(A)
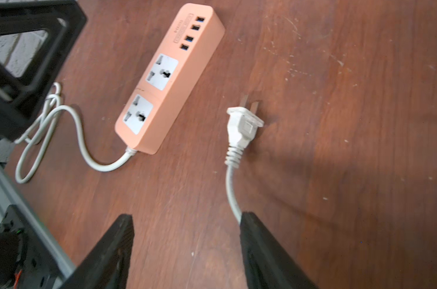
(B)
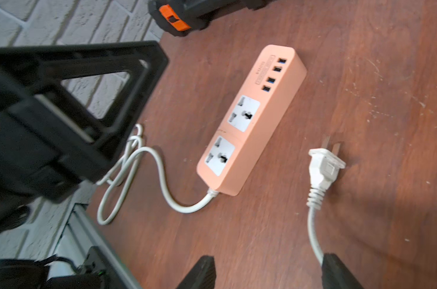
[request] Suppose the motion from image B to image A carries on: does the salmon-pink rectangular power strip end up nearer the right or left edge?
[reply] left
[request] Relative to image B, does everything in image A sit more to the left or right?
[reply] left
